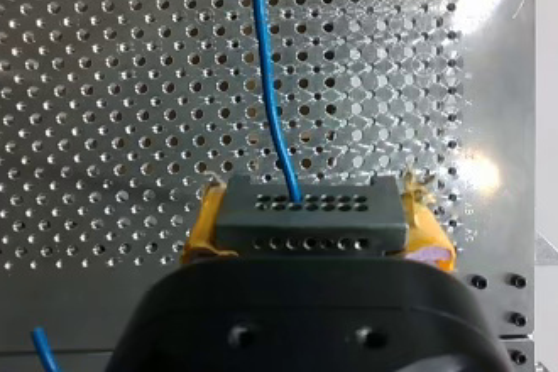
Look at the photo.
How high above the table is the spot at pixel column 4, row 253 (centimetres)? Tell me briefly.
It's 0.0cm up.
